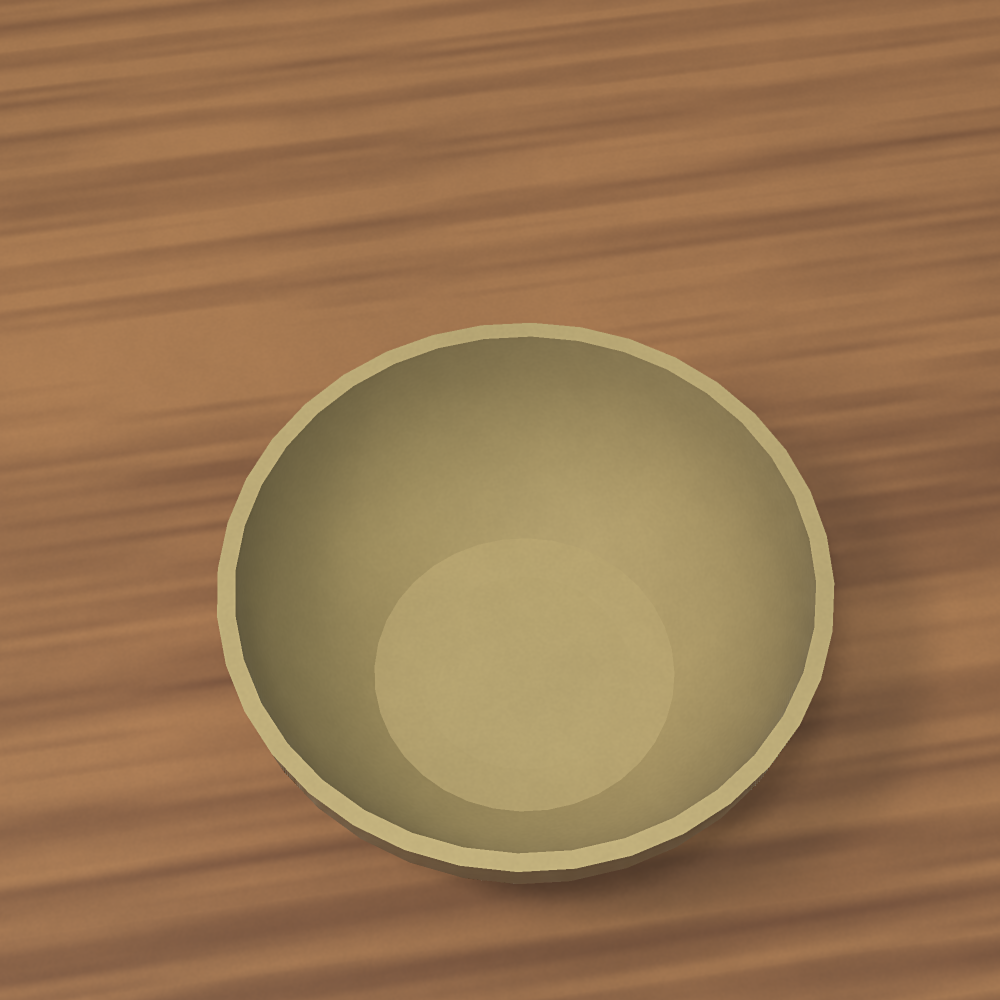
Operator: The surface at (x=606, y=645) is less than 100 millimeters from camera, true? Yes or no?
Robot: No.
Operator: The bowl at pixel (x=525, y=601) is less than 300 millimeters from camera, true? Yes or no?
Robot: No.
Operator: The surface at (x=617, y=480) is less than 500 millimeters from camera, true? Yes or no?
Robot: Yes.
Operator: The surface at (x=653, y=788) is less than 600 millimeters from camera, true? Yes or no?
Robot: Yes.
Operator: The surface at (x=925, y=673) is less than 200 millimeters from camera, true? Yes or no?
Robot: No.
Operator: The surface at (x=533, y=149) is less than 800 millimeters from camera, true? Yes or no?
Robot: Yes.
